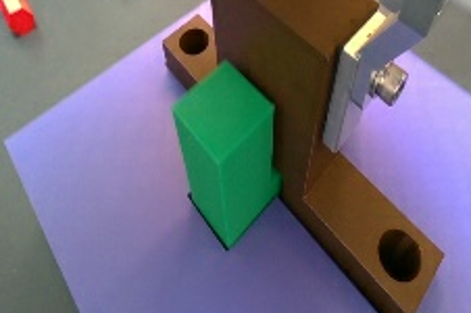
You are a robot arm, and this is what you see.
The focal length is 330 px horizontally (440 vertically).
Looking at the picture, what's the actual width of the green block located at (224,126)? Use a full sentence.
The real width of the green block located at (224,126) is roughly 3.8 cm.

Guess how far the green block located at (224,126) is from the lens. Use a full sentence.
From the viewpoint of this photo, the green block located at (224,126) is 12.7 cm away.

